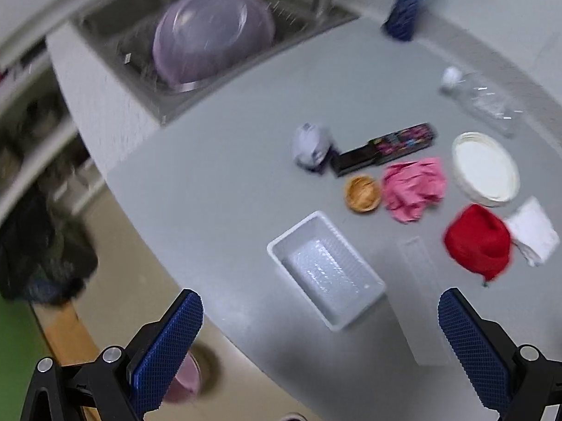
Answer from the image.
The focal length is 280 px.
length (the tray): 3.4 inches
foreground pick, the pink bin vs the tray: the tray
